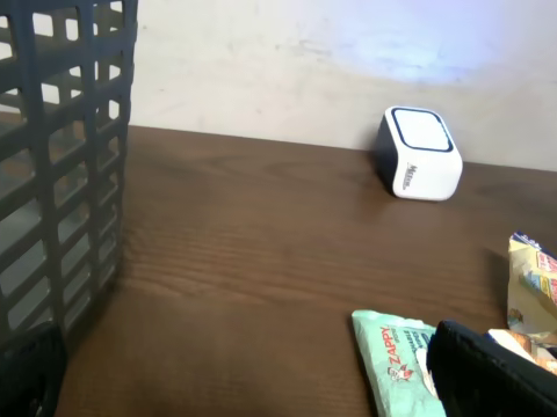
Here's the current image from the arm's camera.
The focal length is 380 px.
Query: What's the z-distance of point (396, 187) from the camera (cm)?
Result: ~50.3 centimetres
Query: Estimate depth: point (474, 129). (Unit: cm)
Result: ~62.8 centimetres
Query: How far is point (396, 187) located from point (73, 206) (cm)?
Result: ~41.3 centimetres
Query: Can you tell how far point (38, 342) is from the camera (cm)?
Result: ~8.0 centimetres
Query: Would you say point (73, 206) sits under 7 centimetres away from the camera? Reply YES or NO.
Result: NO
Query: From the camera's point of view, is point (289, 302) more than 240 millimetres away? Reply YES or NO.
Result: YES
